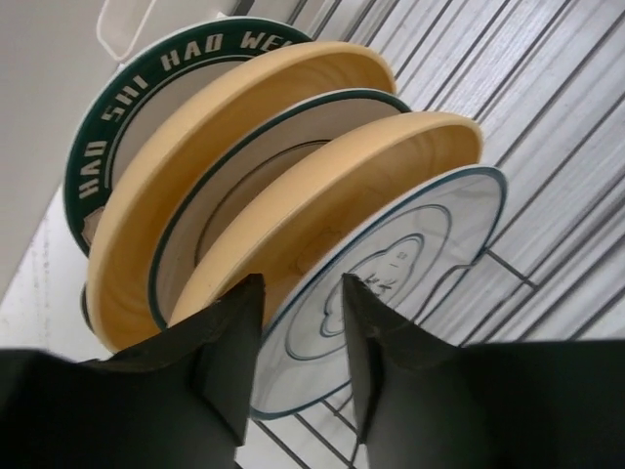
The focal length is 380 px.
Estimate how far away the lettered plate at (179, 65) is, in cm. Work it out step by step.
Physical size ≈ 11.1 cm
Edge pixels: (65, 198), (253, 18)
Apparent size = √((253 - 65)² + (198 - 18)²) = 260 px
Distance = focal length · physical size / apparent size = 380 · 11.1 / 260 = 16.2 cm
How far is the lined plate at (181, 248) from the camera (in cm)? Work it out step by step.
Physical size ≈ 12.3 cm
Edge pixels: (149, 281), (366, 89)
Apparent size = √((366 - 149)² + (281 - 89)²) = 290 px
Distance = focal length · physical size / apparent size = 380 · 12.3 / 290 = 16.1 cm
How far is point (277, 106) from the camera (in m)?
0.14
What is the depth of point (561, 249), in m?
0.26
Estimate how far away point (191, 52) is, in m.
0.15
